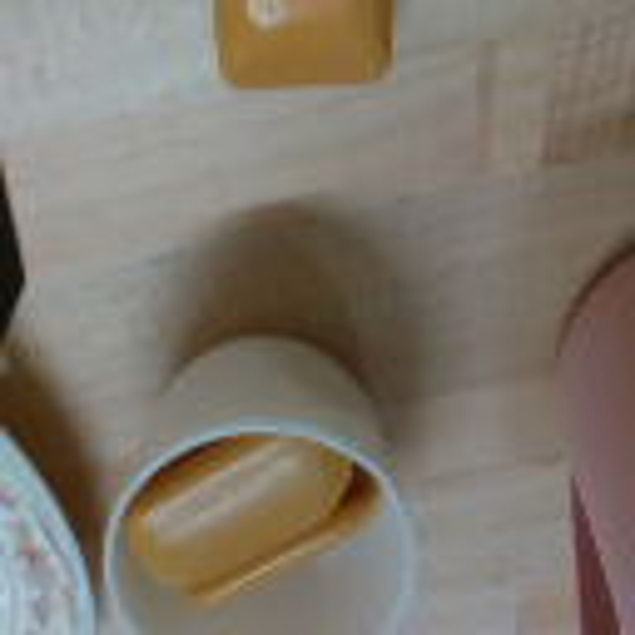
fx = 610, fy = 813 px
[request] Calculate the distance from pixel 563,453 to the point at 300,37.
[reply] about 18.3 centimeters
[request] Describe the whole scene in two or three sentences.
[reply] A pale cup holding smooth orange-tan pieces sits on a light wooden surface, and another orange-tan piece is partly visible at the top edge. Part of a flower-patterned dish shows at the lower left, and a rounded pink object is cut off at the right. A dark object also pokes in from the left edge.
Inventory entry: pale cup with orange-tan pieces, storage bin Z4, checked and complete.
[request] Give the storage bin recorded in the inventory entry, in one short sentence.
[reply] The recorded storage bin is Z4.
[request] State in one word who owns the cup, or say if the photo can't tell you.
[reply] Unknown
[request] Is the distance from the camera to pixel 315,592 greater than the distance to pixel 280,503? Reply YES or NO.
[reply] YES
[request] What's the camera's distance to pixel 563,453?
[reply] about 26.2 centimeters
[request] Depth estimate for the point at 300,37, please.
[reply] about 14.8 centimeters
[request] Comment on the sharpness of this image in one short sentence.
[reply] The image is soft and somewhat blurry, with little fine detail.
